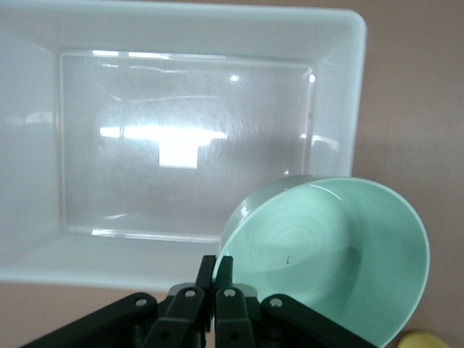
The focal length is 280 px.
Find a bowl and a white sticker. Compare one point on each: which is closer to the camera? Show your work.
Bowl: pixel (333, 254), depth ≈ 19.8 cm
White sticker: pixel (178, 154), depth ≈ 33.1 cm
Depths: 19.8 < 33.1
Answer: bowl
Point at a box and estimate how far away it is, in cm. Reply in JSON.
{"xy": [43, 87], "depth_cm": 30.3}
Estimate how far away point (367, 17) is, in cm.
31.2
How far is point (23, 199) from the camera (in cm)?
28.9
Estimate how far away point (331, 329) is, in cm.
9.4
